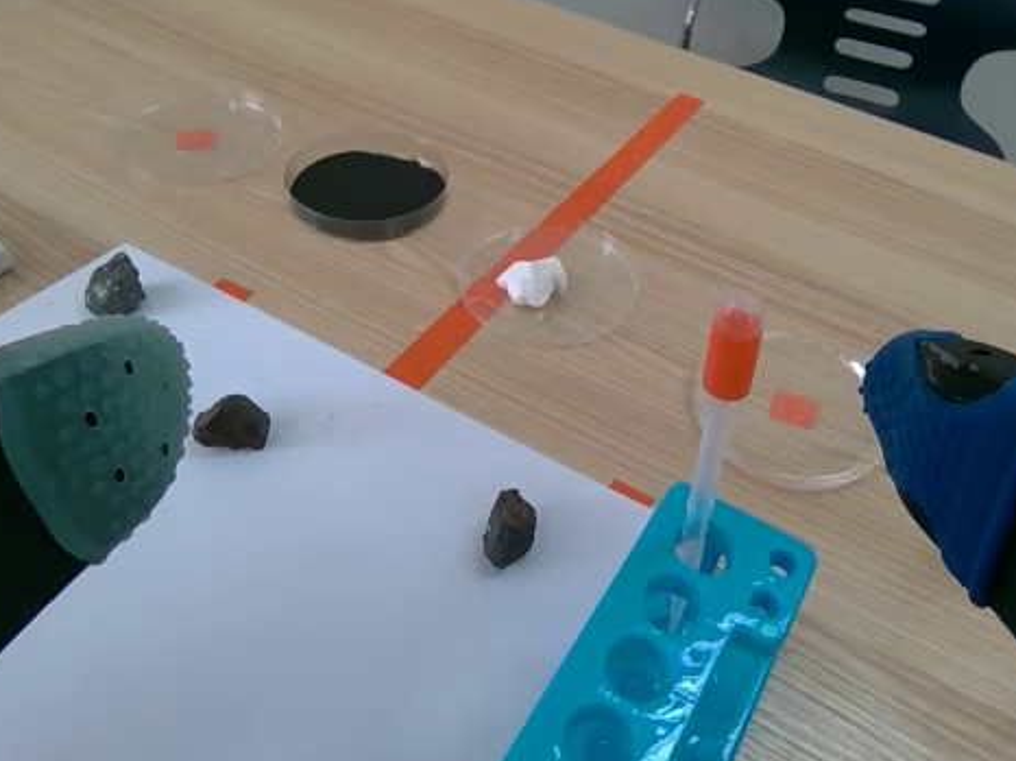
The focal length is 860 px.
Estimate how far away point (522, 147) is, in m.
0.526
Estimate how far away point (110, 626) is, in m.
0.289
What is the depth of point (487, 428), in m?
0.369
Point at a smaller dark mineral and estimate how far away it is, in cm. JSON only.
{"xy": [511, 533], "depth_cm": 31.4}
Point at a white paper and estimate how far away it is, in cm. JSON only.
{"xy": [297, 674], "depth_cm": 28.5}
